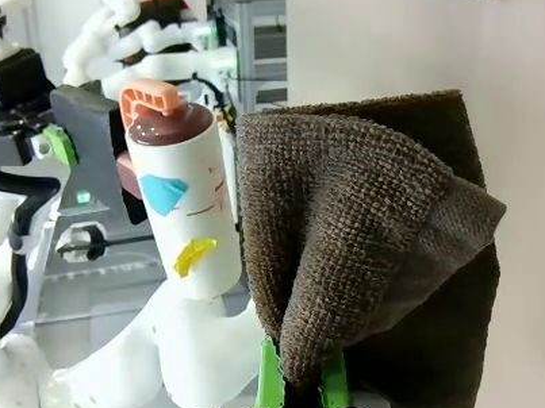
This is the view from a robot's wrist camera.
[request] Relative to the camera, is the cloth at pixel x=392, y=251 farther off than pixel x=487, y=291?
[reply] Nope
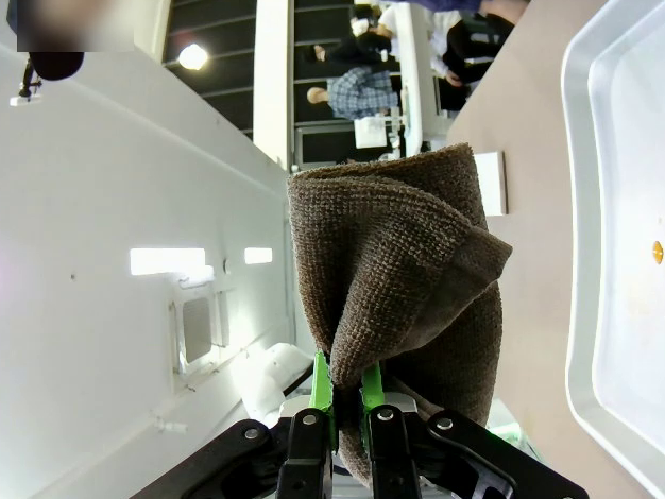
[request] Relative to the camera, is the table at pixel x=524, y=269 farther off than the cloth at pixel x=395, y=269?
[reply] Yep
